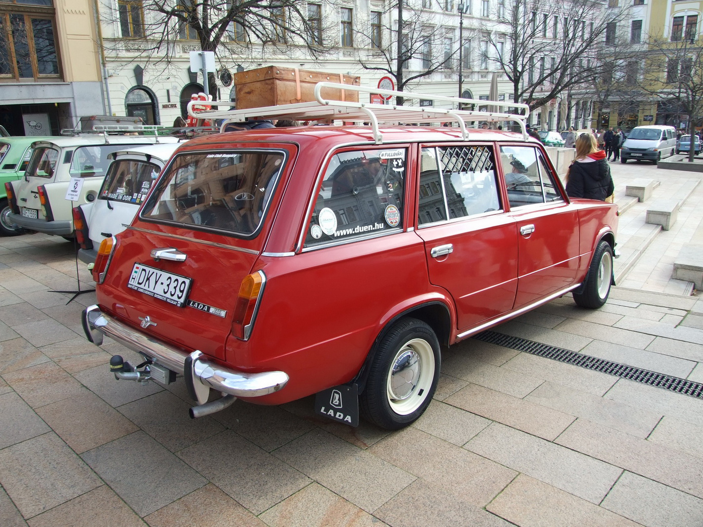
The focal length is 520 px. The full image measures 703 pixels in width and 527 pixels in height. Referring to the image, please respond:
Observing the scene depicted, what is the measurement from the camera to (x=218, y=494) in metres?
2.79

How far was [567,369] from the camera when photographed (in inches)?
166

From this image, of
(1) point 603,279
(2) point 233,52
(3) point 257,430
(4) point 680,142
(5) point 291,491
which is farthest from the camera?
(4) point 680,142

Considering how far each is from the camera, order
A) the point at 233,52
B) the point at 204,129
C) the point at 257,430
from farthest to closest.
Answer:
the point at 233,52, the point at 204,129, the point at 257,430

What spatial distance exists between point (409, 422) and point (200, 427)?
1379 millimetres

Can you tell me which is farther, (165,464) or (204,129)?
(204,129)

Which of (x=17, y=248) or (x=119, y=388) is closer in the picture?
(x=119, y=388)

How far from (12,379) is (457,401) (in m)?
3.46

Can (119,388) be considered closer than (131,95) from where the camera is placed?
Yes

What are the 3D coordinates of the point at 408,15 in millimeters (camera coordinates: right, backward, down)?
(3802, -34969, -16574)

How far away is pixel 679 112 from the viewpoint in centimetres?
2902

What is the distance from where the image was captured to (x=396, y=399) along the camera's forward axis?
11.1 ft

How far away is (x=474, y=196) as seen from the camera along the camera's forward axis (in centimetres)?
387

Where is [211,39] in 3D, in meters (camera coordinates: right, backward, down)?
(-4.14, -15.52, -6.64)

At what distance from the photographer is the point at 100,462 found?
3.08m

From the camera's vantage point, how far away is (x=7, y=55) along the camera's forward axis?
19453 millimetres

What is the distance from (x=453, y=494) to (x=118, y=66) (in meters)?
25.3

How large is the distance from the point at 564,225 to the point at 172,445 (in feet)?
11.8

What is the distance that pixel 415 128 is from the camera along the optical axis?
12.3ft

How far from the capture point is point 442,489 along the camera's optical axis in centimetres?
281

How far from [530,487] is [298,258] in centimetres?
176

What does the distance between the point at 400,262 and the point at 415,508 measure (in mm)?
1335

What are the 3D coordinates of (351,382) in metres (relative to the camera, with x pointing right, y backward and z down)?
(0.00, -3.09, 0.70)
